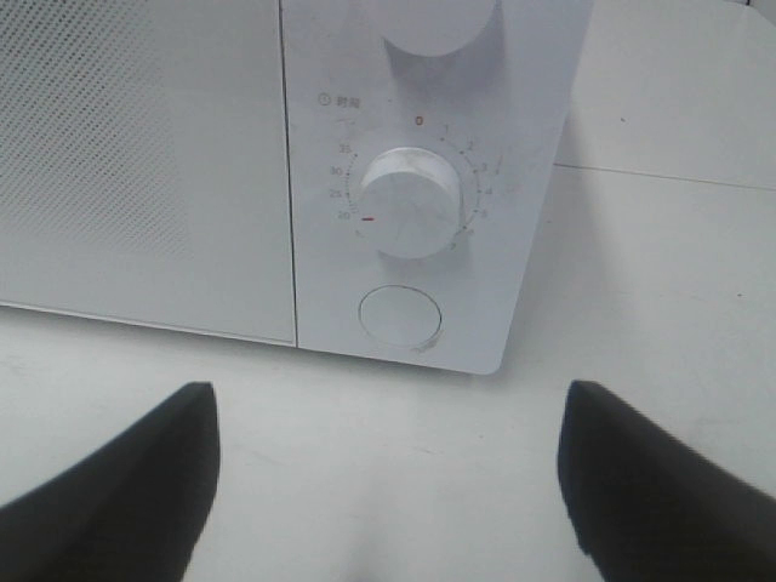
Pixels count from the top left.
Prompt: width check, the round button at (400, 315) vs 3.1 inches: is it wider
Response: nope

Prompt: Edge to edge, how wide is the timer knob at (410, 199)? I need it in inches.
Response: My estimate is 1.4 inches.

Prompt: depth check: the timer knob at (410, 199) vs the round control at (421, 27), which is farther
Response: The more distant is the timer knob.

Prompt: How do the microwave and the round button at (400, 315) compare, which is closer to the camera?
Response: Closer: the microwave

